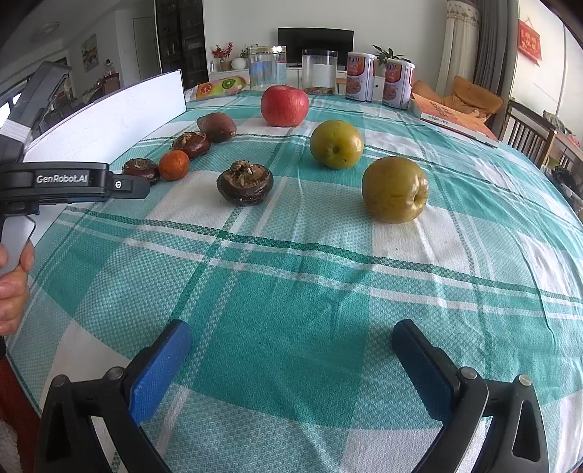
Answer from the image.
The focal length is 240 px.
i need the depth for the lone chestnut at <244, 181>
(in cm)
16.2
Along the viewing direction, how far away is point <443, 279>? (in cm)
12.6
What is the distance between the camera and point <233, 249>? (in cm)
14.4
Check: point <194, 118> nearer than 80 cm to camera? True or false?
True.
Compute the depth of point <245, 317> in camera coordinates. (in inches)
4.4
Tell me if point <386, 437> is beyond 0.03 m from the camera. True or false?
True.
